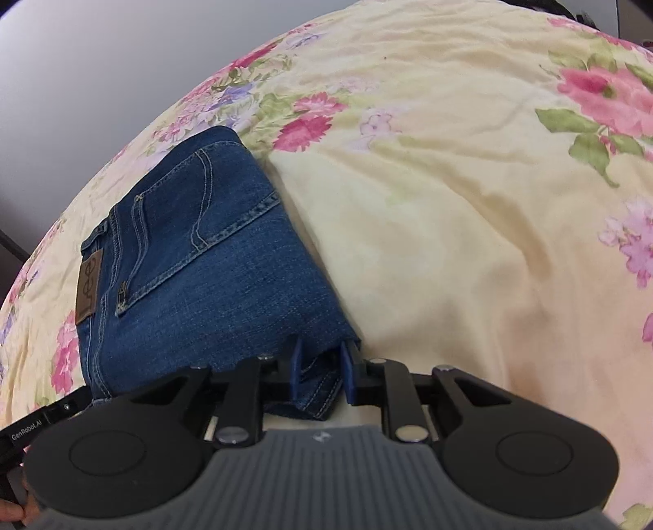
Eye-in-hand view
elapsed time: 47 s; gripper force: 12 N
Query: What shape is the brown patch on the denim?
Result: The brown patch is roughly rectangular.
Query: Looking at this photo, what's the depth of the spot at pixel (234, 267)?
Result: 173 millimeters
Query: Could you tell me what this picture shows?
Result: A black two-fingered gripper is at the edge of a folded piece of blue denim clothing lying on a cream fabric with pink and purple flowers.
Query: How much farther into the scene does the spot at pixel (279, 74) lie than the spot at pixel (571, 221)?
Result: 274 millimeters
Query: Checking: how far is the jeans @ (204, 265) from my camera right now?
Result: 180 millimeters
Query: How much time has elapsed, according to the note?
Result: The elapsed time is 47 s.
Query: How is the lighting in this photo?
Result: Soft and fairly even
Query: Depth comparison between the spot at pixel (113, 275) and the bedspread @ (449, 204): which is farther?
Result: the spot at pixel (113, 275)
